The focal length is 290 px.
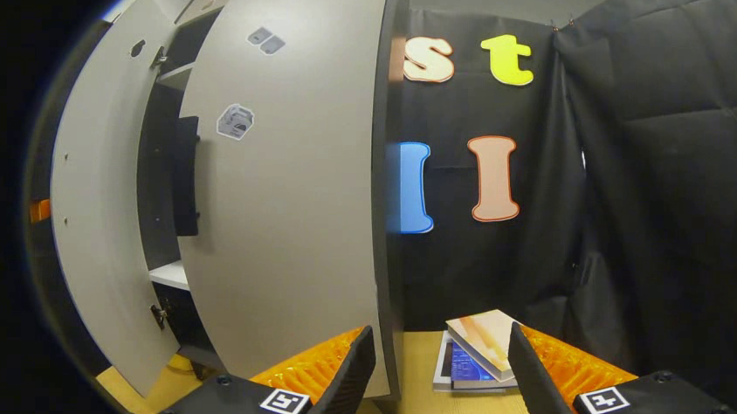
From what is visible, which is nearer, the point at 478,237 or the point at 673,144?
the point at 673,144

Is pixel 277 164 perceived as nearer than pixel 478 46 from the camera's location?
Yes

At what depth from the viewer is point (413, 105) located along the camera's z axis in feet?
2.903

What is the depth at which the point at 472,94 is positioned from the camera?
870 millimetres

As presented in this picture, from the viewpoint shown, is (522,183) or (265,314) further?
(522,183)

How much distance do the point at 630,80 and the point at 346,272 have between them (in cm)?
90.6

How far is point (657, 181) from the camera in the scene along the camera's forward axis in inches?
15.83

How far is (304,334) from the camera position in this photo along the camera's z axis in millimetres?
352

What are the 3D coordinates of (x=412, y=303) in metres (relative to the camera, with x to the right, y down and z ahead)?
(0.136, 0.370, 0.886)

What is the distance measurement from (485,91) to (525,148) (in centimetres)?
28.0

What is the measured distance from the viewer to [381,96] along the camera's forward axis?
0.326 metres

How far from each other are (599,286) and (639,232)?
0.309 meters

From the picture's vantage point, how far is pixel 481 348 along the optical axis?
0.520m

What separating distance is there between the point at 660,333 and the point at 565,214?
590 millimetres

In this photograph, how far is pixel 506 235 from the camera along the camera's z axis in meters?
0.861

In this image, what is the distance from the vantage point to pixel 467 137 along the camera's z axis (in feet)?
2.857

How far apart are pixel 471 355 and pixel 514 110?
915mm

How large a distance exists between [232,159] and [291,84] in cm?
12.8

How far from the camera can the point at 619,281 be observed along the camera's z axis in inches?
22.66

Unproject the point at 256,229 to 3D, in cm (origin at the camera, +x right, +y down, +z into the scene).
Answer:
(-14.5, 3.0, 33.6)

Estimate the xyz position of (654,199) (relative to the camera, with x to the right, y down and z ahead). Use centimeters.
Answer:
(69.8, -3.0, 42.0)
